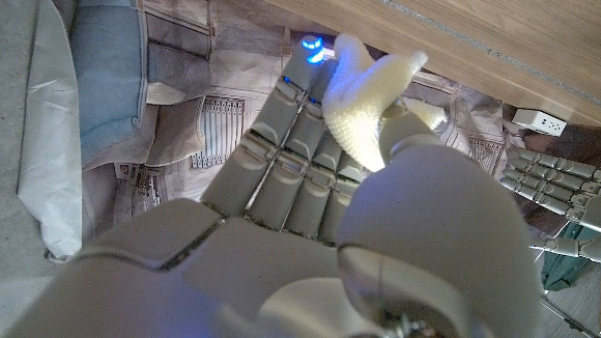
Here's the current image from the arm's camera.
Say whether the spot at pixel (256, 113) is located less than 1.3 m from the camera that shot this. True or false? true
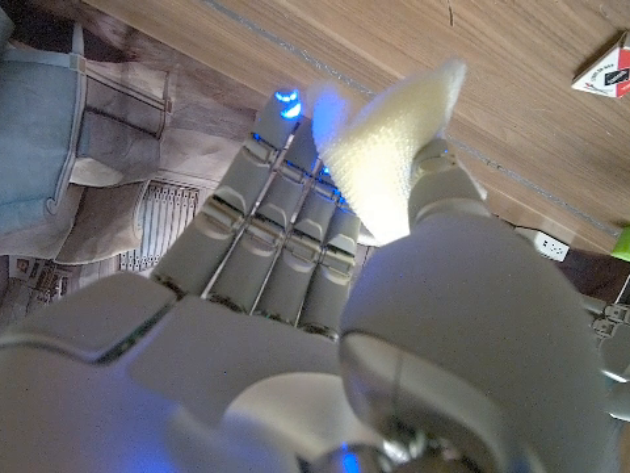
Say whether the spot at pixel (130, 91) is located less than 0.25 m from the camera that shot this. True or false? false
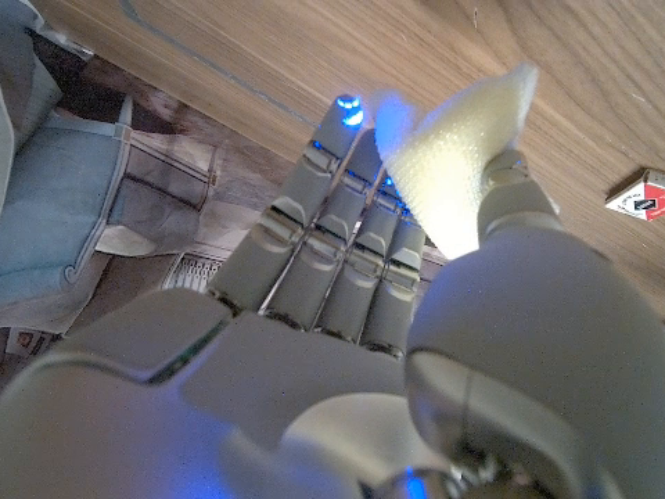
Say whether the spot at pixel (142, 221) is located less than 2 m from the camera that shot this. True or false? true
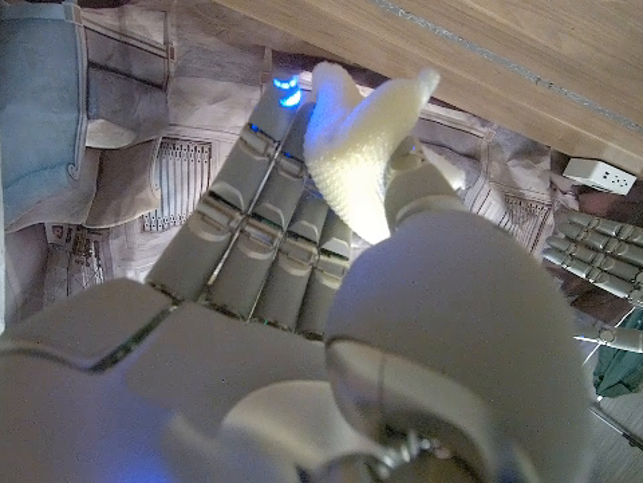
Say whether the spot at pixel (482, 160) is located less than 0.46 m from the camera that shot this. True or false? false
